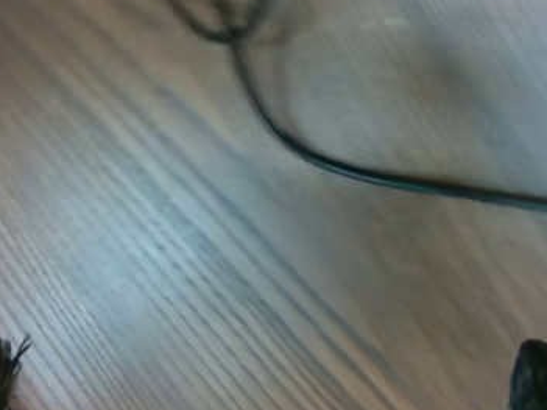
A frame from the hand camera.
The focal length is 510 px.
the depth at the spot at pixel [13, 111]? Reply in plain English. Answer: The depth is 24.6 centimetres.
Say the depth of the spot at pixel [335, 134]. Reply in plain English. Answer: Roughly 20.7 centimetres.
So how far away from us is the spot at pixel [125, 304] in this picture? Reply in plain English. Answer: 25.5 centimetres.
Distance to the spot at pixel [80, 114] exceeds distance to the spot at pixel [377, 86] by how much? Reply in plain English. Answer: Around 3.9 centimetres deeper.
